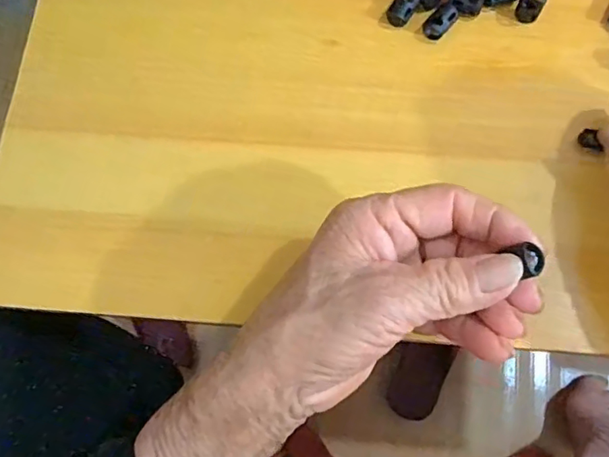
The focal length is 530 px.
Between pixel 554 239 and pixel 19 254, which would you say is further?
pixel 19 254

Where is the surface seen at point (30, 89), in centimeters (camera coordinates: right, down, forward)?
(-16.0, -8.1, 32.3)

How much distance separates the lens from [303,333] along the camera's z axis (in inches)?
8.01

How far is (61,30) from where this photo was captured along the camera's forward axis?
32.6cm

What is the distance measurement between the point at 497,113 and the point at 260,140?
0.134 metres

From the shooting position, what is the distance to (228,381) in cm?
21.2

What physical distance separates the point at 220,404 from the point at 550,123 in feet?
0.748

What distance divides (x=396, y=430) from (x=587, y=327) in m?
0.483

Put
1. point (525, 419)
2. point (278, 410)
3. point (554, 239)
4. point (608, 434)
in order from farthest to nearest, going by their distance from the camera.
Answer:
point (525, 419)
point (608, 434)
point (554, 239)
point (278, 410)

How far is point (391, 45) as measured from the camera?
30.8 cm

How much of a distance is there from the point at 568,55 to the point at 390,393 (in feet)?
1.671

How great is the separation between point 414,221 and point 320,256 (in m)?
0.043

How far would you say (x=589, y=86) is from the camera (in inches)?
11.64

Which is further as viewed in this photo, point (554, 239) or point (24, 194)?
point (24, 194)

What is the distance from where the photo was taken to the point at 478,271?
0.680 feet

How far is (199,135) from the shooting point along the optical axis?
0.307 metres

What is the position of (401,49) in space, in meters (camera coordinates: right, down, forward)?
(0.056, -0.103, 0.307)

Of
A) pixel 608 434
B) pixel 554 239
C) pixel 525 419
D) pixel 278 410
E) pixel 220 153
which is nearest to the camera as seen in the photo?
pixel 278 410

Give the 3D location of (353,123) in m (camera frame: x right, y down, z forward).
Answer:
(0.028, -0.057, 0.295)

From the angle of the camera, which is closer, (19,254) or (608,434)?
(19,254)

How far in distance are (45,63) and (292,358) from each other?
238mm

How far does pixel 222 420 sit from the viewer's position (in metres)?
0.217

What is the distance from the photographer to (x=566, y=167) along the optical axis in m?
0.285
